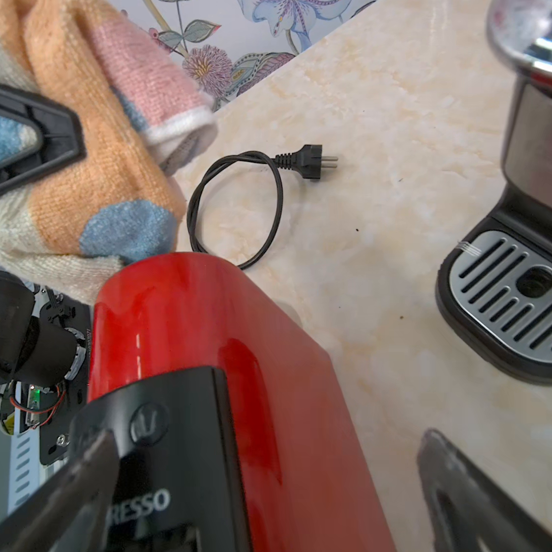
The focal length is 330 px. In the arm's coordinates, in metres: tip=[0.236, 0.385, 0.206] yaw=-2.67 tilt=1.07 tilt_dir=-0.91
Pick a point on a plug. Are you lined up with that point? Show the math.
Plug: at (306, 162)
Where the gripper would land if lowered straight down: (299, 463)
Error right in the picture: about -0.010 m, ignoring height (the point only appears right of the landing spot because of the viewpoint)
Error up in the picture: about 0.293 m
Picture right, in the arm's axes = (cos(yaw), sin(yaw)) = (cos(-2.67), sin(-2.67)) = (-0.891, -0.454)
Picture up, in the arm's axes = (-sin(yaw), cos(yaw)) = (0.454, -0.891)
Move = error right * picture right + error up * picture up = -0.010 * (-0.891, -0.454) + 0.293 * (0.454, -0.891) = (0.142, -0.257) m
Target = tip + move = (0.236, 0.385) + (0.142, -0.257) = (0.378, 0.128) m
Length of the move = sqrt(0.142^2 + (-0.257)^2) = 0.294 m
Lined up (within 0.02 m)? 0.294 >= 0.02, so no
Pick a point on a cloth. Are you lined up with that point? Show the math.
Cloth: at (44, 39)
Where the gripper would land if lowered straight down: (299, 463)
Error right in the picture: about -0.046 m
Error up in the picture: about 0.097 m
Picture right, in the arm's axes = (cos(yaw), sin(yaw)) = (cos(-2.67), sin(-2.67)) = (-0.891, -0.454)
Picture up, in the arm's axes = (-sin(yaw), cos(yaw)) = (0.454, -0.891)
Move = error right * picture right + error up * picture up = -0.046 * (-0.891, -0.454) + 0.097 * (0.454, -0.891) = (0.085, -0.066) m
Target = tip + move = (0.236, 0.385) + (0.085, -0.066) = (0.321, 0.319) m
Length of the move = sqrt(0.085^2 + (-0.066)^2) = 0.108 m
Lined up (within 0.02 m)? 0.108 >= 0.02, so no
